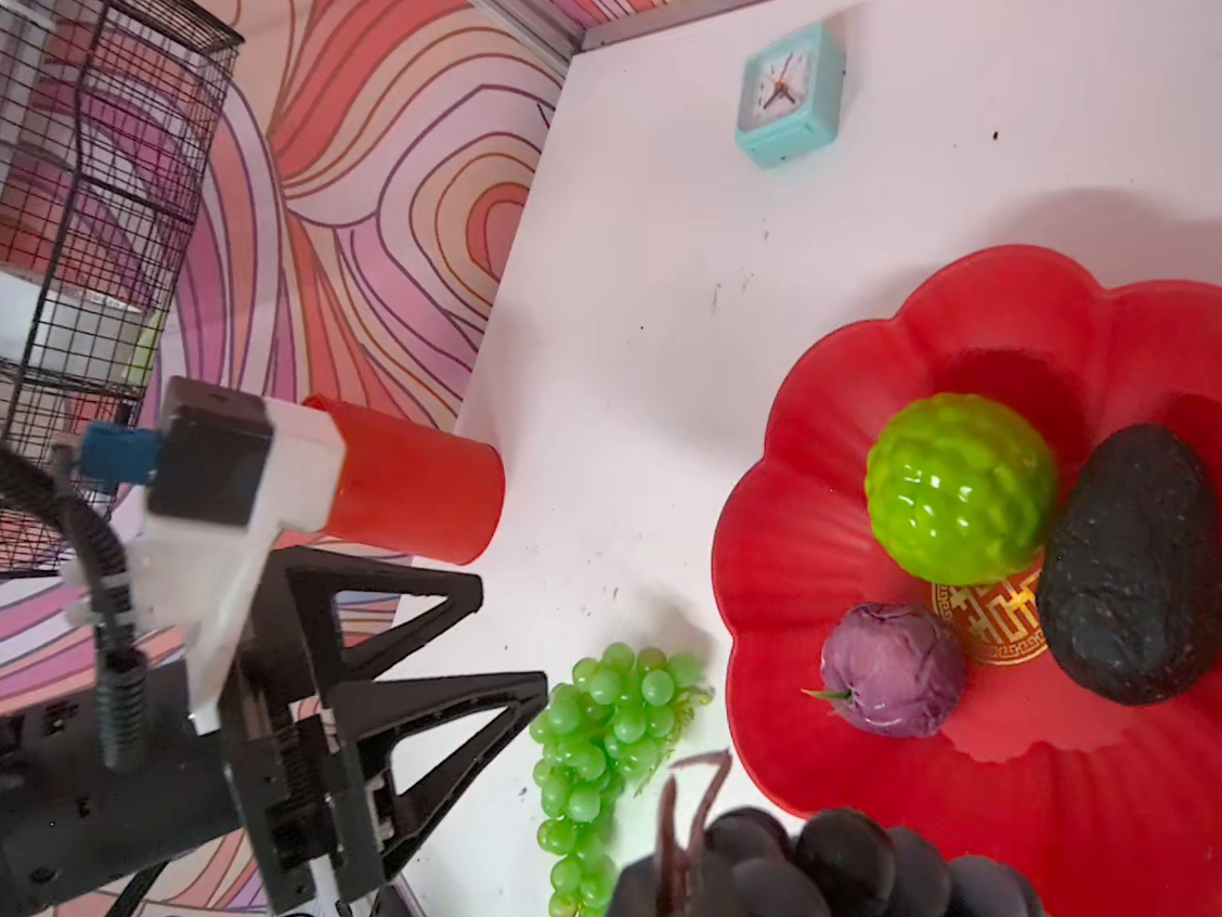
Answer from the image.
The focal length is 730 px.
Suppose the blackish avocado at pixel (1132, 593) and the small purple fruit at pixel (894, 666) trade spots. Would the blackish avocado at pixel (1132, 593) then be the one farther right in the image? No
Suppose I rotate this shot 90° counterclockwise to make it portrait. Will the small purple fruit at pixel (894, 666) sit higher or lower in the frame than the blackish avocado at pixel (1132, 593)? Lower
